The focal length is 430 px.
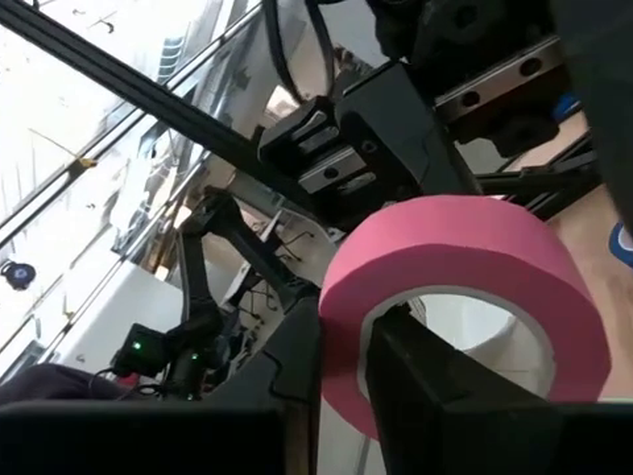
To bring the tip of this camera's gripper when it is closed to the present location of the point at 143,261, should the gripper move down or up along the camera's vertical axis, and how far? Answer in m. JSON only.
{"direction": "down", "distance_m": 0.246}

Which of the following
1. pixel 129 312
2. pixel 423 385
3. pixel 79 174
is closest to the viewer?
pixel 423 385

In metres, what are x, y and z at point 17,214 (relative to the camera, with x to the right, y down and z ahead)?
(-2.392, -0.184, 3.293)

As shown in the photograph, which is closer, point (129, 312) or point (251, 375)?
point (251, 375)

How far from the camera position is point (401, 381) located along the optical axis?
75mm

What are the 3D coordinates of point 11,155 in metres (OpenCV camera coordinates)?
(-2.290, -0.618, 3.083)

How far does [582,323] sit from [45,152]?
4.087 meters

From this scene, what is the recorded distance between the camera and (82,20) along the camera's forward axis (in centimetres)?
304.0

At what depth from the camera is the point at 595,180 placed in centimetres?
46.3

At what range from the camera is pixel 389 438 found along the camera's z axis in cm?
8.2

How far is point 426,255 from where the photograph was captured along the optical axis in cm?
8.1

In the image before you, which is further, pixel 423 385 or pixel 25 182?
pixel 25 182

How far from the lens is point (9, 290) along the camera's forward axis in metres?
3.608

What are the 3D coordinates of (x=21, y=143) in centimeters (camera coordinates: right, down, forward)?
(-223.7, -71.5, 312.5)

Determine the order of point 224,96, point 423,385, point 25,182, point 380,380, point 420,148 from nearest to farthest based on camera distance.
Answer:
point 423,385 → point 380,380 → point 420,148 → point 25,182 → point 224,96

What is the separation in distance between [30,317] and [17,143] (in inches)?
66.54

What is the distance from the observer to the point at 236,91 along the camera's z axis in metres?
4.819

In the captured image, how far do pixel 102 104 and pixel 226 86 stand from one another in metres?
1.466

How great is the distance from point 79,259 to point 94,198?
25.80 inches

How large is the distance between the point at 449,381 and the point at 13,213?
4078mm

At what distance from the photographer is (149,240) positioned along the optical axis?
4.585 meters

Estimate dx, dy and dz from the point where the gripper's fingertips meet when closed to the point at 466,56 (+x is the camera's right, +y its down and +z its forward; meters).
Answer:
(0.045, -0.081, 0.037)

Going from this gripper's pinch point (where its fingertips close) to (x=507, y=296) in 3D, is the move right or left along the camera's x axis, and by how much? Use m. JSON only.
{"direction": "right", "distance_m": 0.030}

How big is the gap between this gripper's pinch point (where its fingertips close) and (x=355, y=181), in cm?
9.2

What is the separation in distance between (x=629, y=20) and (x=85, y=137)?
4348 mm

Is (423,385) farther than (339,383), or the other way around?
(339,383)

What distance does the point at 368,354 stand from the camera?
94 mm
